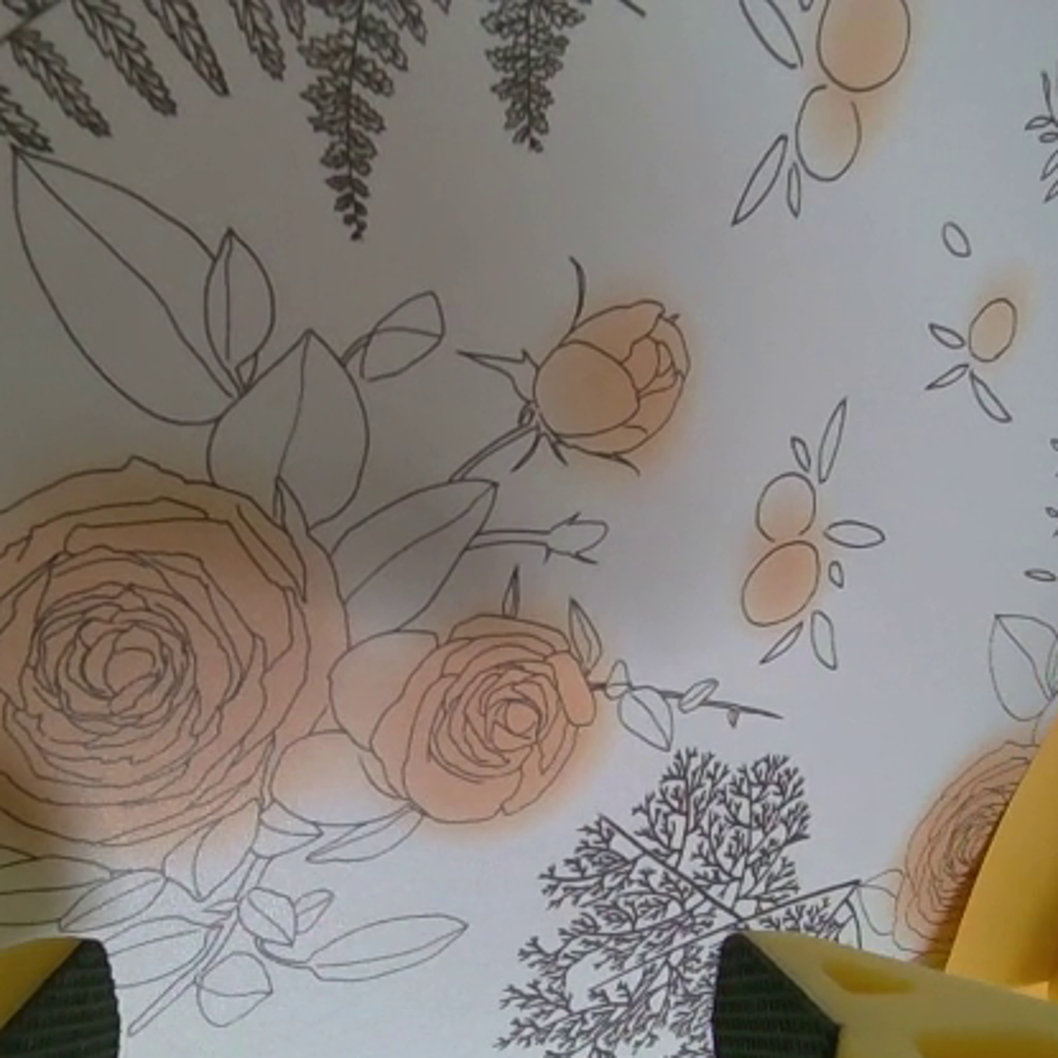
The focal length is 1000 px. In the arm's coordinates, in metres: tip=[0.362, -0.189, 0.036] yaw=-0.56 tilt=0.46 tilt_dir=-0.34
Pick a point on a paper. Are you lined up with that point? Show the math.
Paper: at (396, 516)
Where the gripper would land: (331, 861)
Offset right in the image ~ 0.008 m
Offset up in the image ~ 0.039 m
Image right, in the arm's axes = (cos(yaw), sin(yaw)) = (cos(-0.56), sin(-0.56)) = (0.847, -0.531)
Image up, in the arm's axes = (-sin(yaw), cos(yaw)) = (0.531, 0.847)
Move = offset right * image right + offset up * image up = 0.008 * (0.847, -0.531) + 0.039 * (0.531, 0.847) = (0.027, 0.029) m
Target = tip + move = (0.362, -0.189) + (0.027, 0.029) = (0.389, -0.160) m
Length of the move = sqrt(0.027**2 + 0.029**2) = 0.040 m
Lined up (within 0.02 m)? 0.040 >= 0.02, so no
